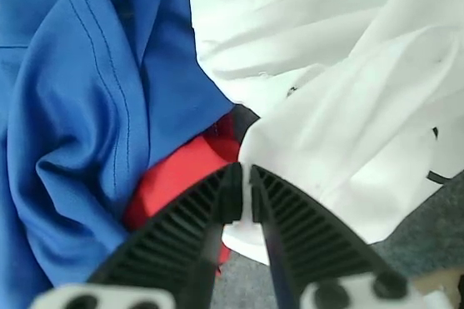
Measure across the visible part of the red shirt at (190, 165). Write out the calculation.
Real span ≈ 7.0 cm
Opposite edges: (125, 211), (233, 136)
Span in pixels = √((233 - 125)² + (211 - 136)²) = 131 px
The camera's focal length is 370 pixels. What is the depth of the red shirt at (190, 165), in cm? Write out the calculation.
Depth = focal length · real span / span in pixels = 370 · 7.0 / 131 = 19.8 cm
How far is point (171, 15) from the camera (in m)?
0.194
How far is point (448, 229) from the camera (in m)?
0.212
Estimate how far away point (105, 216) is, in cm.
18.5
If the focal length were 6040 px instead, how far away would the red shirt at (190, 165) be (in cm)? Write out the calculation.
Depth = focal length · real span / span in pixels = 6040 · 7.0 / 131 = 322.7 cm
